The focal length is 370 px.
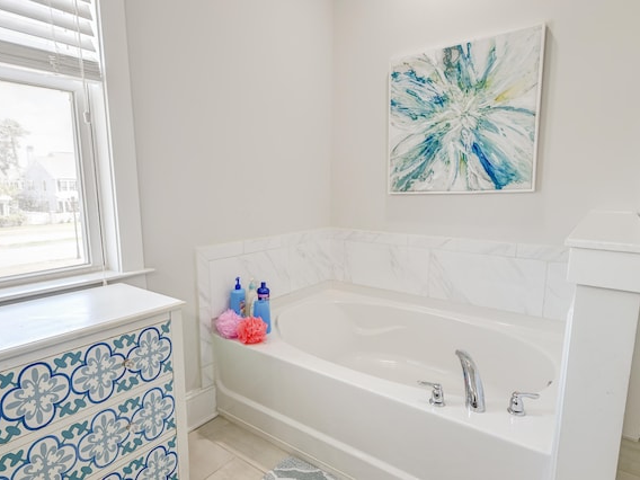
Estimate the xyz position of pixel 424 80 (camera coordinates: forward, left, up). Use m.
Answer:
(2.17, -0.61, 0.93)

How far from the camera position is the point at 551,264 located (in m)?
1.92

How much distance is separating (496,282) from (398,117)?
1137 millimetres

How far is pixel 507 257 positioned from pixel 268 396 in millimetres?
1457

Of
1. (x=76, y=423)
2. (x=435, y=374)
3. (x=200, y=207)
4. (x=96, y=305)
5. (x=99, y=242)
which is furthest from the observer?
(x=435, y=374)

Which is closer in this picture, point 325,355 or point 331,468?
point 331,468

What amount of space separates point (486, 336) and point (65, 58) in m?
2.30

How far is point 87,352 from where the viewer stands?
106cm

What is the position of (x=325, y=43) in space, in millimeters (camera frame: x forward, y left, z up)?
(2508, -34, 1333)

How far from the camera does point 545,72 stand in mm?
1835

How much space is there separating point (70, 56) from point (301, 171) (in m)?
1.37

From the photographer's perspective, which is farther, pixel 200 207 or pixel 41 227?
pixel 200 207

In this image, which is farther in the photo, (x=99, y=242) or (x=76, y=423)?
(x=99, y=242)

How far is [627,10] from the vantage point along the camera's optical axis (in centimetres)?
164

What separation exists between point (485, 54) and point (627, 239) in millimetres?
1435

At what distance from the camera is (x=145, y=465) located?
1.25 meters

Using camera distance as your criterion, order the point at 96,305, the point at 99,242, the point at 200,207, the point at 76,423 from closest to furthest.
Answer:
1. the point at 76,423
2. the point at 96,305
3. the point at 99,242
4. the point at 200,207

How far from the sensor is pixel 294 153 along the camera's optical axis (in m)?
2.38

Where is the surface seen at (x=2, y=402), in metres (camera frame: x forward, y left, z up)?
(0.91, 0.79, -0.40)

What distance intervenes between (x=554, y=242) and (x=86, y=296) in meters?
2.14

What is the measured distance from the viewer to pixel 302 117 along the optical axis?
7.89 ft

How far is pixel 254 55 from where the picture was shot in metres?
2.04

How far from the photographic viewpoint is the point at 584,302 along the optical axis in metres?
0.87
